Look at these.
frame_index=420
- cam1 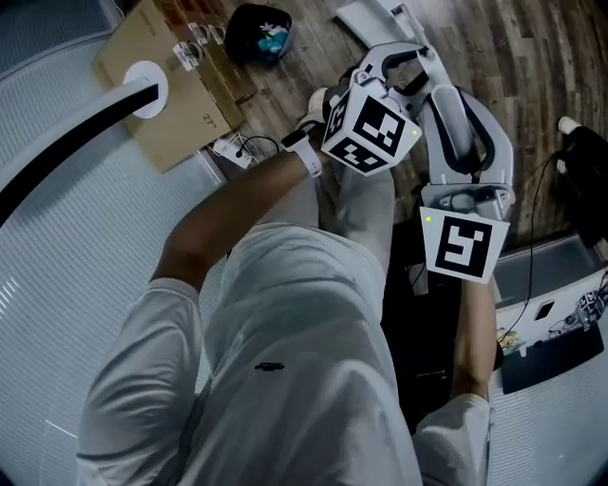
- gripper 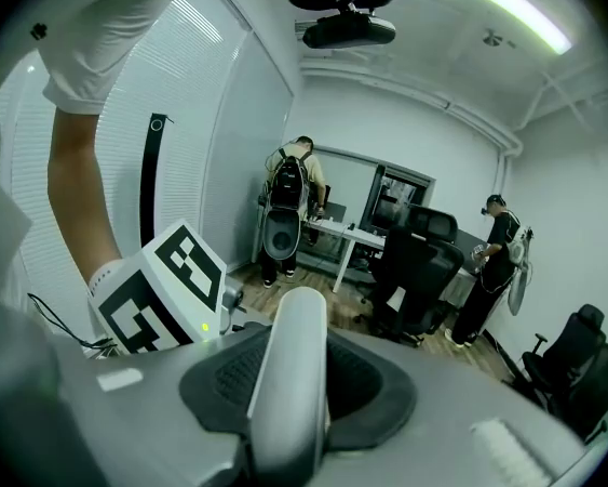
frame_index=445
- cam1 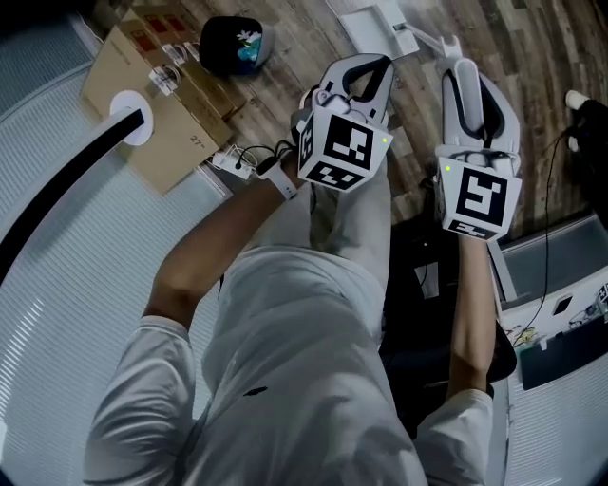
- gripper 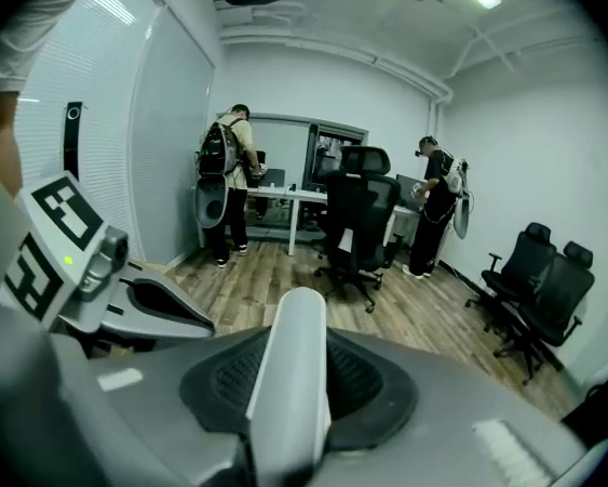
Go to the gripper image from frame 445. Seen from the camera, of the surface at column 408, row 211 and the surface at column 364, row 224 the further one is the surface at column 408, row 211.
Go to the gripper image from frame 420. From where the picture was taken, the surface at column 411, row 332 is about 0.89 m away.
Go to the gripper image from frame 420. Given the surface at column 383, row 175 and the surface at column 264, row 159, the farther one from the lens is the surface at column 383, row 175.
